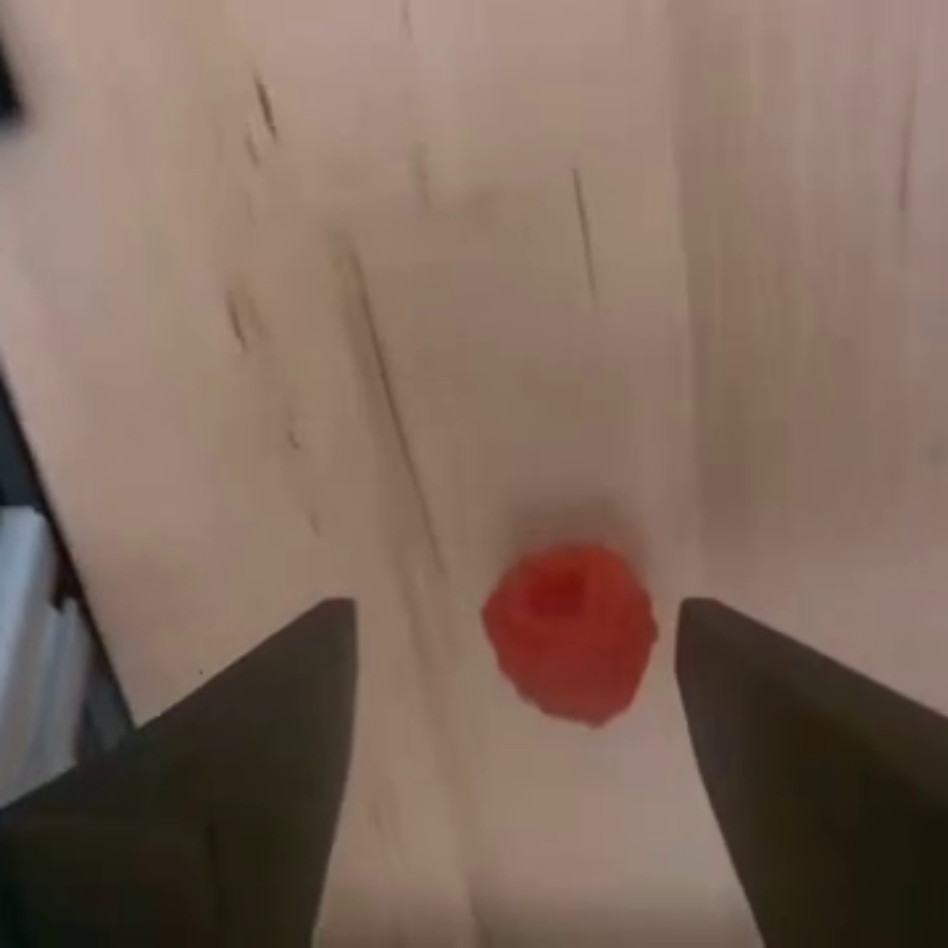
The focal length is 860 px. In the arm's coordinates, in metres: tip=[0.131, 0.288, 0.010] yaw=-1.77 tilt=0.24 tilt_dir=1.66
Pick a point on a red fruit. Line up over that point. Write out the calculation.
Red fruit: at (570, 614)
Where the gripper would land: (542, 580)
Error right in the image ≈ 0.005 m
Error up in the image ≈ -0.003 m
Image right, in the arm's axes = (cos(yaw), sin(yaw)) = (cos(-1.77), sin(-1.77)) = (-0.198, -0.980)
Image up, in the arm's axes = (-sin(yaw), cos(yaw)) = (0.980, -0.198)
Move = error right × image right + error up × image up = 0.005 × (-0.198, -0.980) + (-0.003) × (0.980, -0.198) = (-0.004, -0.004) m
Goal = tip + move = (0.131, 0.288) + (-0.004, -0.004) = (0.127, 0.284) m
Distance to move = √((-0.004)² + (-0.004)²) = 0.006 m
Lined up before moving (within 0.02 m)? 0.006 < 0.02, so yes
